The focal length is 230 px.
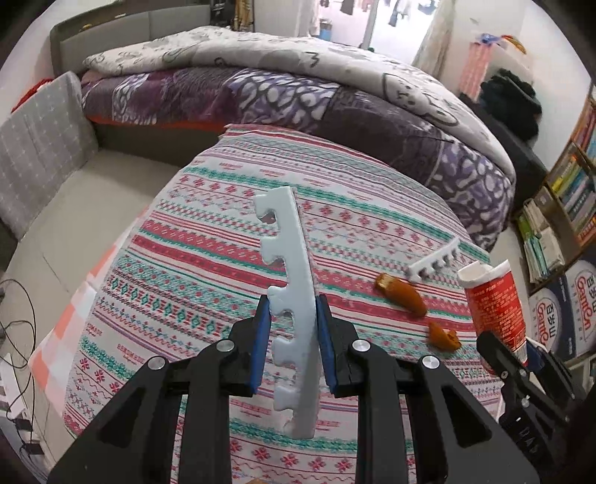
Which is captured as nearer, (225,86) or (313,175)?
(313,175)

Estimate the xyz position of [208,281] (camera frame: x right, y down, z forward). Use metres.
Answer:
(-0.098, 0.039, 0.248)

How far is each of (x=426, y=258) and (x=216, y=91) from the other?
581mm

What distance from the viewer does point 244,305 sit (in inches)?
9.39

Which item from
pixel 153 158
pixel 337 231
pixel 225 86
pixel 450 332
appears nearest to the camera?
pixel 450 332

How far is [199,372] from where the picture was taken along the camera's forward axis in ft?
0.20

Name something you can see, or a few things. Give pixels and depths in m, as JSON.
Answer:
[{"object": "patterned table", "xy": [209, 231], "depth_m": 0.284}, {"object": "long white foam strip", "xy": [291, 283], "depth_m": 0.114}]

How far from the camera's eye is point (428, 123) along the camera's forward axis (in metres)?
0.41

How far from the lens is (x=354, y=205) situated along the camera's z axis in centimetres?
32.5

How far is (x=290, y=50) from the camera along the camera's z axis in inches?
17.30

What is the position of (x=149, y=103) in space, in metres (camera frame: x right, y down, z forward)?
(-0.455, -0.455, 0.512)

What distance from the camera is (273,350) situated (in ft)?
0.35

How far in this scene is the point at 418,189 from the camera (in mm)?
395

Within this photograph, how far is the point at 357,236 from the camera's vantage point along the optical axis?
305mm

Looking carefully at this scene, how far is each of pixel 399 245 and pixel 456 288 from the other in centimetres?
12.0

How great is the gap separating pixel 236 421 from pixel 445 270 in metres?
0.34

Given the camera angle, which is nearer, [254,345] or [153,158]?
[254,345]

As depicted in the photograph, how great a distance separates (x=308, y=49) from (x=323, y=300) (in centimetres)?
64.1
